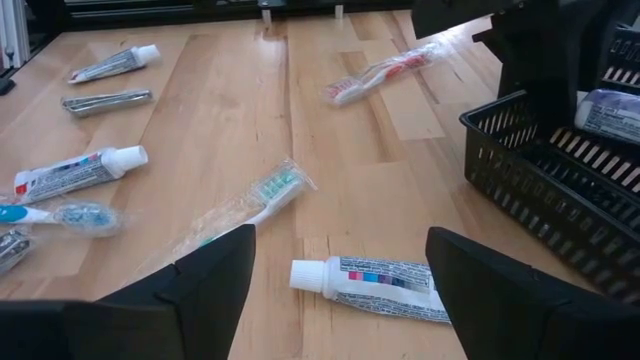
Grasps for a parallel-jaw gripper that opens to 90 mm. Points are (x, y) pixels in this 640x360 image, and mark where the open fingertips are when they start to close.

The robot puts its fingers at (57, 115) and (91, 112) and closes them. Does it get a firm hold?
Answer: No

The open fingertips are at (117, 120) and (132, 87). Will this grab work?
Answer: Yes

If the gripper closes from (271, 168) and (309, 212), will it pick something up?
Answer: Yes

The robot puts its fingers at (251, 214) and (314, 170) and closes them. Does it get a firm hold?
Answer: No

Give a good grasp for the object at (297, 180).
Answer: [[249, 177], [296, 215]]

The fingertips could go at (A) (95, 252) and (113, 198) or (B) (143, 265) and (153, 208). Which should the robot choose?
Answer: A

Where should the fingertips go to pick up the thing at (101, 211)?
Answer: [[87, 262], [100, 194]]

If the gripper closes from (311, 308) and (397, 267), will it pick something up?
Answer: No

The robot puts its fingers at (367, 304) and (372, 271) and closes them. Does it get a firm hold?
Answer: No

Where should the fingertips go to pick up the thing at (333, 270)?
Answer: [[365, 252], [365, 330]]

